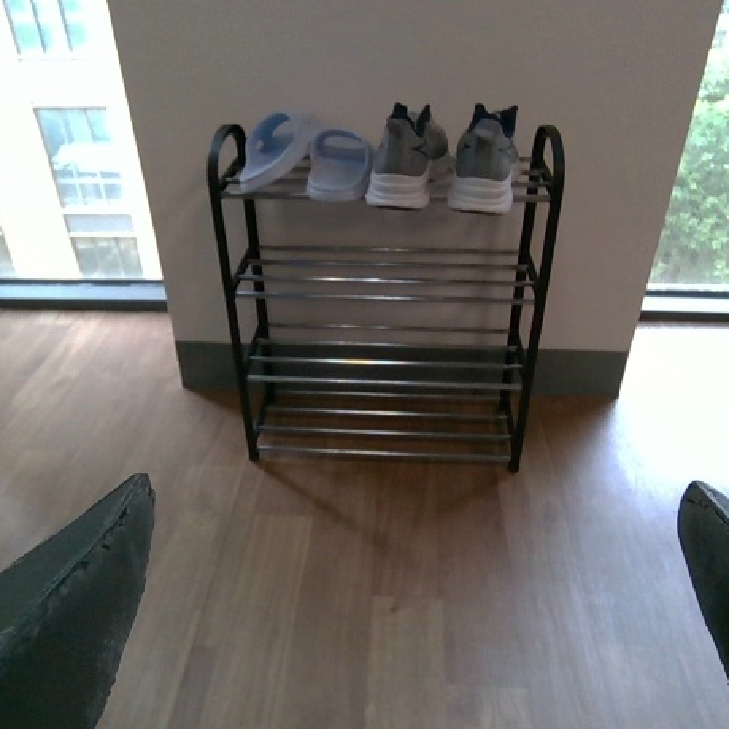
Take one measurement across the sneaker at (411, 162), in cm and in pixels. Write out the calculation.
Real size ≈ 14.3 cm
Endpoints: (401, 206), (424, 107)
Size in the image = √((424 − 401)² + (206 − 107)²) = 102 px
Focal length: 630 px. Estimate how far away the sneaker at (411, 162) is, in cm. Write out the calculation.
Distance = focal length × real size ÷ size in the image = 630 × 14.3 ÷ 102 = 88.3 cm
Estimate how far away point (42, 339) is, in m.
1.50
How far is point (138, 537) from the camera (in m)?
0.09
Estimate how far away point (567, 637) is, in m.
0.86
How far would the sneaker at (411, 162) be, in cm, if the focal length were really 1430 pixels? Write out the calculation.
Distance = focal length × real size ÷ size in the image = 1430 × 14.3 ÷ 102 = 200.5 cm
